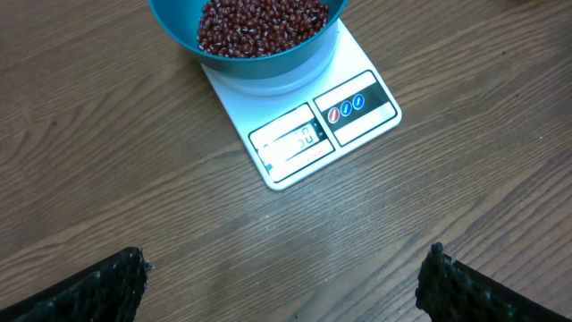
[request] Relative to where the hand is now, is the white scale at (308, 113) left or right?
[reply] Hmm, right.
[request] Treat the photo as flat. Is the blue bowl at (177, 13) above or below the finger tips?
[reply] In the photo, the blue bowl at (177, 13) is above the finger tips.
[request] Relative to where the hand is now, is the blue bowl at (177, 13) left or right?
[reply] Hmm, left.
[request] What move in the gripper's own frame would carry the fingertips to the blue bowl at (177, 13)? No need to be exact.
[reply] Move 10 cm to the left, 8 cm up and 22 cm forward.
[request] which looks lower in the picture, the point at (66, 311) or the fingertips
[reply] In the picture, the point at (66, 311) appears lower than the fingertips.
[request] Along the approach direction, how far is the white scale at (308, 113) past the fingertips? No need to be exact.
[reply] Roughly 21 cm ahead of the tips.
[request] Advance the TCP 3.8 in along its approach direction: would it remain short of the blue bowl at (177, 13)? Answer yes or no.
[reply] Yes.
